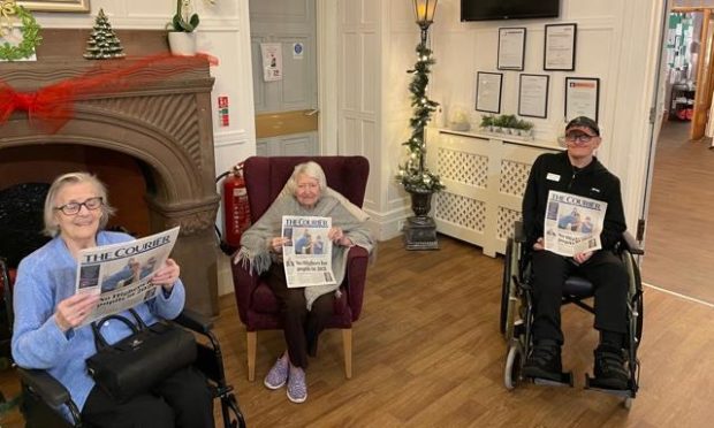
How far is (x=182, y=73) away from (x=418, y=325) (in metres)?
1.86

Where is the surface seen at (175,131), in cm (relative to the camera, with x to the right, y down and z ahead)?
(-93, -42, 305)

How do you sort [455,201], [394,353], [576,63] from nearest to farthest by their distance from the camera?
[394,353], [576,63], [455,201]

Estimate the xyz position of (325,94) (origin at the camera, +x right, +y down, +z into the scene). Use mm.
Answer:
(-255, -959, 4793)

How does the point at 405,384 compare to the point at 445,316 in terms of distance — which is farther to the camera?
the point at 445,316

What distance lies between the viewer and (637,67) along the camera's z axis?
349cm

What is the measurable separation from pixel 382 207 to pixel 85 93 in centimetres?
251

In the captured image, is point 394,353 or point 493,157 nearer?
point 394,353

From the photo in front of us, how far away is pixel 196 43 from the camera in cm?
330

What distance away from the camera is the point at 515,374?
9.18 feet

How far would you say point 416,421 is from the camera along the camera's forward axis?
255cm

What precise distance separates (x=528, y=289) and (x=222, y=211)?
1.95m

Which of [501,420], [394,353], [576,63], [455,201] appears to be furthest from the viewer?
[455,201]

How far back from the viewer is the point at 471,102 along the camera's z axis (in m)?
4.52

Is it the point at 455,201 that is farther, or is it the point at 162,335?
the point at 455,201

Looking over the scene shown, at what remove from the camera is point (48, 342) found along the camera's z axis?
5.62ft

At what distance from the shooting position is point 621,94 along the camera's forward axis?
3.60 meters

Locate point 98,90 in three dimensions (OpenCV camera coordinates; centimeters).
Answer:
(-119, -57, 274)

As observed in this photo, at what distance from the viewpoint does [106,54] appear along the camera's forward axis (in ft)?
9.43

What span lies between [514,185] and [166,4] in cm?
249

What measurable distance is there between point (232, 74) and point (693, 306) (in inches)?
122

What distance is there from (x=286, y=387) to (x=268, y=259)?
1.99 ft

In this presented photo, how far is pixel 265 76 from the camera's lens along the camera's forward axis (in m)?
4.36
